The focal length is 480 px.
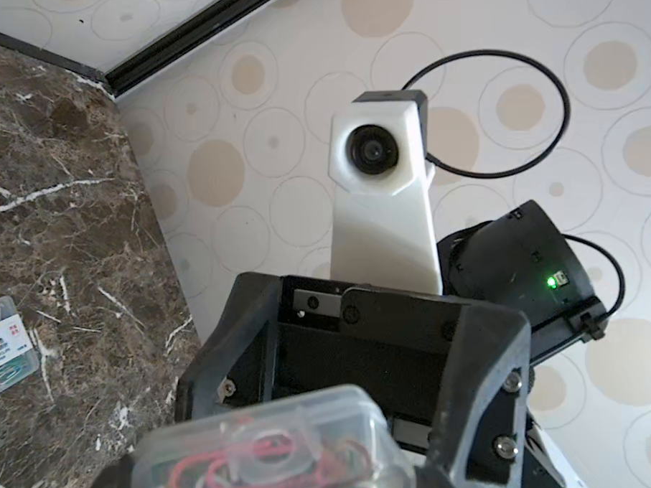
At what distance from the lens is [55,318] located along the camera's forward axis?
486 mm

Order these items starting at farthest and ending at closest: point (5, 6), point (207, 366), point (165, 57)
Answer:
1. point (165, 57)
2. point (5, 6)
3. point (207, 366)

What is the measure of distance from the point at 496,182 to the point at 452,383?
23.20 inches

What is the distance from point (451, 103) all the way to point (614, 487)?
51.7 cm

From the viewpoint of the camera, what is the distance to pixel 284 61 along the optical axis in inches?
29.30

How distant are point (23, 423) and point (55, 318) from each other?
10.5cm

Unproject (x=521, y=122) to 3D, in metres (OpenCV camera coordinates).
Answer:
(0.260, -0.156, 0.679)

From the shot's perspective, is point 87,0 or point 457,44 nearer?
point 87,0

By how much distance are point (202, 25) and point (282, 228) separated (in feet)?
1.09

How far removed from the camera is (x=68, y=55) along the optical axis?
2.223 ft

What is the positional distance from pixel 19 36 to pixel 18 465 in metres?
0.51

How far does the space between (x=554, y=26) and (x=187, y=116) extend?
0.55 meters

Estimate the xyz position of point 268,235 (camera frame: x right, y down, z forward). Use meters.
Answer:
(-0.096, -0.015, 0.769)

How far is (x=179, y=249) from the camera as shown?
0.80 metres

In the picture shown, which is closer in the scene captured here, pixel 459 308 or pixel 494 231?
pixel 459 308

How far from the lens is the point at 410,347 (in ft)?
0.67

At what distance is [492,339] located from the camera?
168mm

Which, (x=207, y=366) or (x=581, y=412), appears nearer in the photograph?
(x=207, y=366)

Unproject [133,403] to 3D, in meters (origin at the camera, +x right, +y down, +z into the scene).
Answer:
(-0.227, 0.174, 0.554)

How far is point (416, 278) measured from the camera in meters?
0.22

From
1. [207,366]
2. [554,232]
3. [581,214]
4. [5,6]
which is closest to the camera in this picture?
[207,366]

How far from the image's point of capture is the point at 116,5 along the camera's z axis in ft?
2.08

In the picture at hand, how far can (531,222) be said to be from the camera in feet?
0.89
